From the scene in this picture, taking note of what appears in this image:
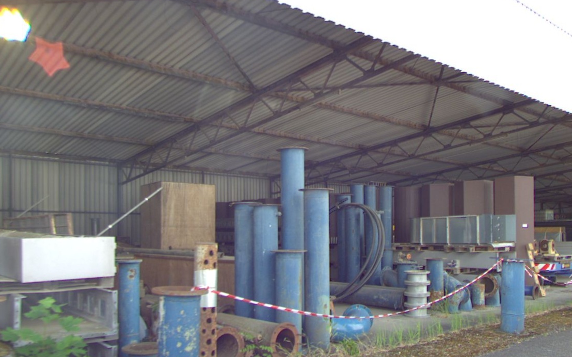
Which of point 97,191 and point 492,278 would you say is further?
point 97,191

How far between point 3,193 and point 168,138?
582 cm

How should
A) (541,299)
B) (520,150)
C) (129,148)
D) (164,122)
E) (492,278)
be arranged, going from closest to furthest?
(541,299), (492,278), (164,122), (129,148), (520,150)

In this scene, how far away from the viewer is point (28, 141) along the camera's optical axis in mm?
16210

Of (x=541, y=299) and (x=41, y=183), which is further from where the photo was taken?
(x=41, y=183)

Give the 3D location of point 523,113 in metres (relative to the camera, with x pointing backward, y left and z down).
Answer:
(-15.72, -7.03, -1.83)

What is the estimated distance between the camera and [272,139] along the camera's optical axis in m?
18.5

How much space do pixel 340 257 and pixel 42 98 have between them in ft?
27.2

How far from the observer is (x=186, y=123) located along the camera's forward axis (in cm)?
1570

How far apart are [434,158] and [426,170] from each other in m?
3.30

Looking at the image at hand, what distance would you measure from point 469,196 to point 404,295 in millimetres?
4959

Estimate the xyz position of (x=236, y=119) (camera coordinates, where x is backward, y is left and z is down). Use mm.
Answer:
(-15896, 1551, -1719)

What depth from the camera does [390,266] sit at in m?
11.7

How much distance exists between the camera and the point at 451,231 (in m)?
11.8

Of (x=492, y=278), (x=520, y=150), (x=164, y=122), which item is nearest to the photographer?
(x=492, y=278)

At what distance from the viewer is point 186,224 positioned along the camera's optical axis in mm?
13599

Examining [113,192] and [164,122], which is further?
[113,192]

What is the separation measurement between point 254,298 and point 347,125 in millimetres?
11563

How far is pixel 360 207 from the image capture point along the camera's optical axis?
460 inches

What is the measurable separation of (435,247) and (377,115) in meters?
4.83

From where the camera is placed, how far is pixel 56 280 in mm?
4478

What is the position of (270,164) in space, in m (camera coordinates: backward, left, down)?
(-22.53, 0.69, -0.58)

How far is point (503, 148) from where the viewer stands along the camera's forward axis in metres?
23.3
